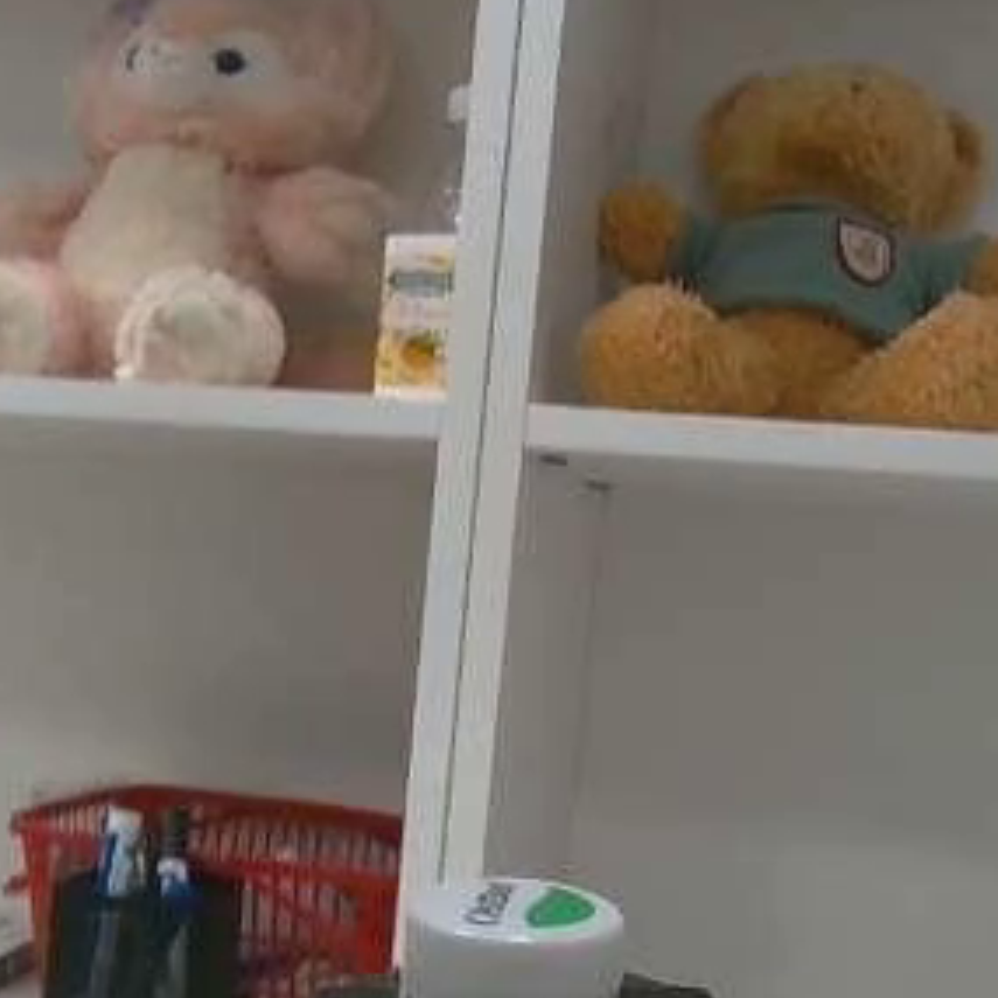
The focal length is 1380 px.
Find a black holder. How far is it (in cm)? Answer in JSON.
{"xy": [113, 989], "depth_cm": 63.4}
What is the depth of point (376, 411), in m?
0.61
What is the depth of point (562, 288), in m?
0.64
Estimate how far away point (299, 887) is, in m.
0.71
